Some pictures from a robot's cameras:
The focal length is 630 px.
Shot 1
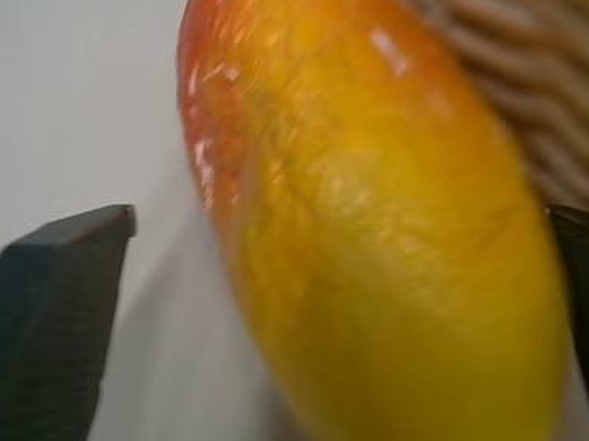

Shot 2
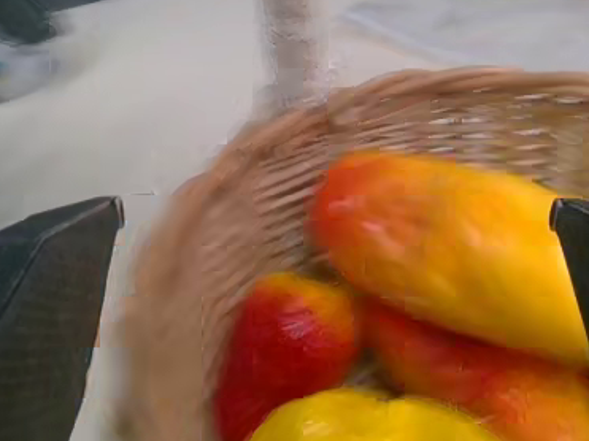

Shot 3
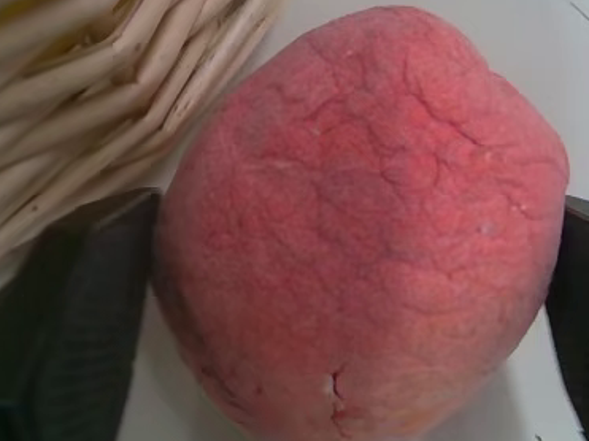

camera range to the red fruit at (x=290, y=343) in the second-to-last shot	0.209 m.
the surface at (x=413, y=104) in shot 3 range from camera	0.076 m.
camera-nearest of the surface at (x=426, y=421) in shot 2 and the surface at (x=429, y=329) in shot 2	The surface at (x=426, y=421) in shot 2.
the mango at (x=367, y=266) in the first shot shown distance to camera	0.077 m.
